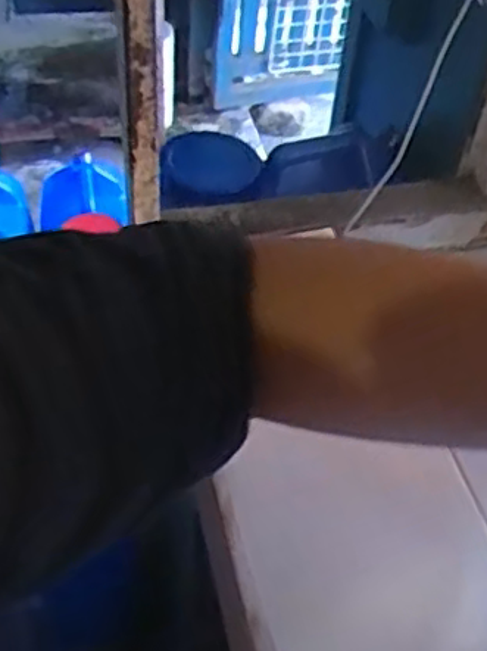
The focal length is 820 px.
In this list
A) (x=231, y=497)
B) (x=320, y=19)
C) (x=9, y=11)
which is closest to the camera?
(x=231, y=497)

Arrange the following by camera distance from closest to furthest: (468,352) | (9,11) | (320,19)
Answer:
(468,352) → (320,19) → (9,11)

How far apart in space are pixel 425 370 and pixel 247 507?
15.04 inches

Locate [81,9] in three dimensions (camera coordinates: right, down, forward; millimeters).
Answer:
(-516, -1005, 2553)

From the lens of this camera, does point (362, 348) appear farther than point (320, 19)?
No

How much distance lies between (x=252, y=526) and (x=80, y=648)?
659mm

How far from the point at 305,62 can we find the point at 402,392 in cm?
224.6

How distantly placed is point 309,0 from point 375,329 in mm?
2171

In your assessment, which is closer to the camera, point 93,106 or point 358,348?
point 358,348

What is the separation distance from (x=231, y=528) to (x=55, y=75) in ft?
6.954

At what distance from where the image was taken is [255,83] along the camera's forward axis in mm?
2442

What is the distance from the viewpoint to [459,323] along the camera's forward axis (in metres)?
0.299

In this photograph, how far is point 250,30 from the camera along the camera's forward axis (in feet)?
7.783

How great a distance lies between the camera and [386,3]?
98.9 cm

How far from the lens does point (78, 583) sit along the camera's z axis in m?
1.190

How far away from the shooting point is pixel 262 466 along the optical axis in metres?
0.670

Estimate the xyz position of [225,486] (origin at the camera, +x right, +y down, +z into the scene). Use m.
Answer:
(-0.014, 0.126, 0.670)

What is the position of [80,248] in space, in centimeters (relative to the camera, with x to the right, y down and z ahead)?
(-5.8, -2.8, 29.6)

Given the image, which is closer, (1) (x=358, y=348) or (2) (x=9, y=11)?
(1) (x=358, y=348)

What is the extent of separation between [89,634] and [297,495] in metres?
0.666

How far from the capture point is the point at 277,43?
235.5 cm

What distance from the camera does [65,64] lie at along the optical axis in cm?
245.0

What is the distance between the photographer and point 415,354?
307 millimetres
